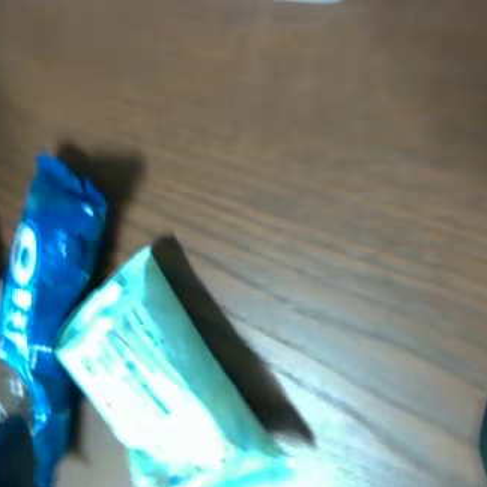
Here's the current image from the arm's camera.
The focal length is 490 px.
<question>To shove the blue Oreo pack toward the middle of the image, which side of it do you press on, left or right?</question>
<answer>left</answer>
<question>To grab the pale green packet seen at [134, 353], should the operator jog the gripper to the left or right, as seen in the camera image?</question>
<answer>left</answer>
